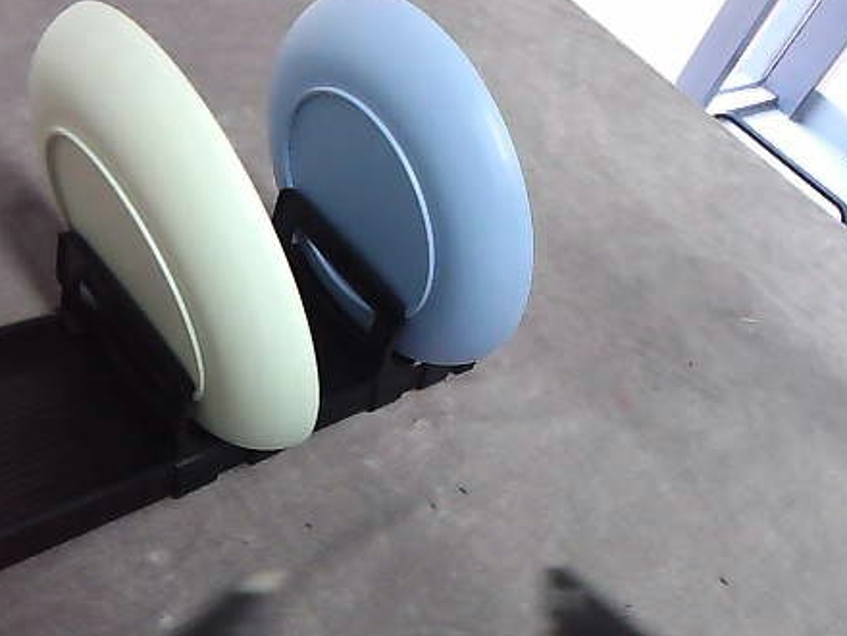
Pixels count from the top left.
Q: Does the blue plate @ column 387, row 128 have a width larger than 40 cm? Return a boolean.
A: False
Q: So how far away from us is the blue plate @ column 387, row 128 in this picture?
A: Roughly 15.0 in from the viewpoint.
